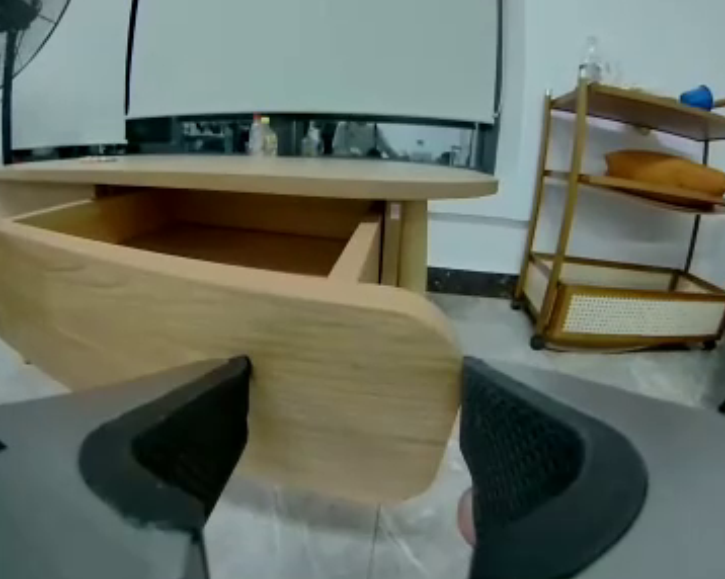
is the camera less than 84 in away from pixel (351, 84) Yes
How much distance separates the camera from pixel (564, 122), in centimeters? 77.2 cm
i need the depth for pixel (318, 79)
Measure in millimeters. 989 mm
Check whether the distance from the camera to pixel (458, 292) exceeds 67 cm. Yes
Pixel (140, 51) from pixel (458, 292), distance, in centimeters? 180.9 cm
